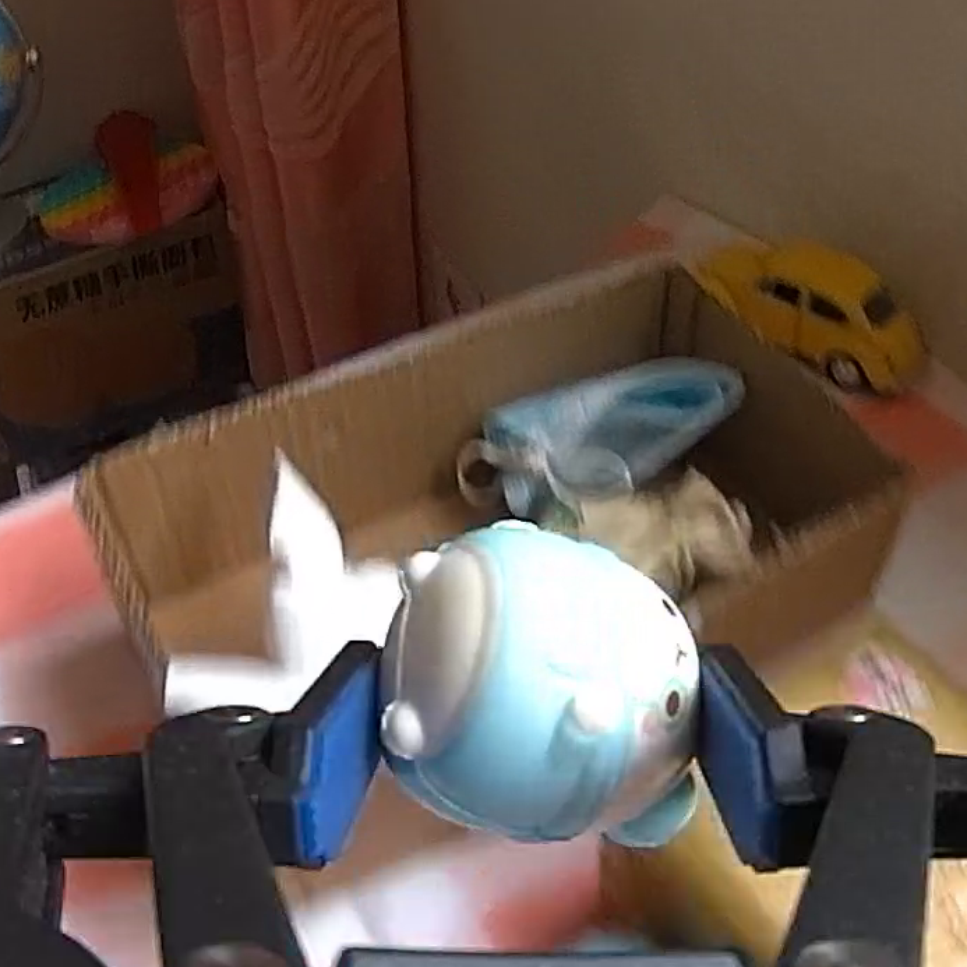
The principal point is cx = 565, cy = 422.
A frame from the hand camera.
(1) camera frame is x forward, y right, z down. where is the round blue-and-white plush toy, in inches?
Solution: (4.9, 0.0, 1.2)
